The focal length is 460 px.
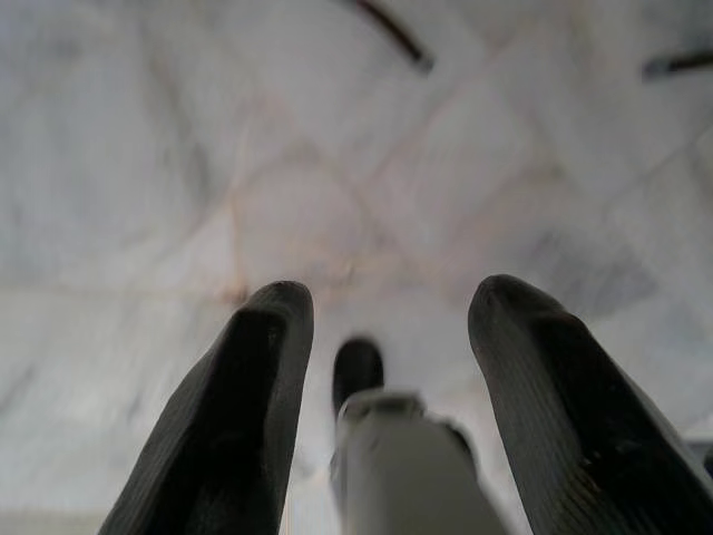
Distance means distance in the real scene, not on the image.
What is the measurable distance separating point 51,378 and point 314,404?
0.39m

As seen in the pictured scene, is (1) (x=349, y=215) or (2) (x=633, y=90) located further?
(2) (x=633, y=90)

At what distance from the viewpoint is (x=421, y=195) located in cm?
67.5

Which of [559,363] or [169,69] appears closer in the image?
[559,363]

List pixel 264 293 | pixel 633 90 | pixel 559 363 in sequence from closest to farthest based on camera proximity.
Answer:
pixel 559 363, pixel 264 293, pixel 633 90

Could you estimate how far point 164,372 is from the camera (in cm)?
66.3

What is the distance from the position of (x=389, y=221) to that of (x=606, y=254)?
33.6 centimetres

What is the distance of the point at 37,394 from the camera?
26.16 inches

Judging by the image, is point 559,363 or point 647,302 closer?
point 559,363

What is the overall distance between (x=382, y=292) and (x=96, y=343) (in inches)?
16.81

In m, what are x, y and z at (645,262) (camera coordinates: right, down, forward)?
(0.444, -0.009, 0.687)

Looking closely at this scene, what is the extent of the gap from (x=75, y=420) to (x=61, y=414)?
22 millimetres

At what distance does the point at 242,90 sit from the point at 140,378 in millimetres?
456

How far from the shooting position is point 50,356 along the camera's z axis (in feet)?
2.18

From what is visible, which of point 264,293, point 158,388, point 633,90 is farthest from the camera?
point 633,90

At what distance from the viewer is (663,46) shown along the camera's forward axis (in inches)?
35.18

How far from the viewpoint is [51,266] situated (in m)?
0.67

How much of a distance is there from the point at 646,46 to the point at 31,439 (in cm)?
128.2

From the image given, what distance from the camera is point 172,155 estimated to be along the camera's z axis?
0.68m

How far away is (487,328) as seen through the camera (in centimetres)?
9.5

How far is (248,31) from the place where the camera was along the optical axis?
0.71 meters

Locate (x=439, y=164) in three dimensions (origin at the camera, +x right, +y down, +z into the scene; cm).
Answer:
(12.6, -15.7, 68.1)

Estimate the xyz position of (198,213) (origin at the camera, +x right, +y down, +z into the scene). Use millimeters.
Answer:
(-233, -82, 674)
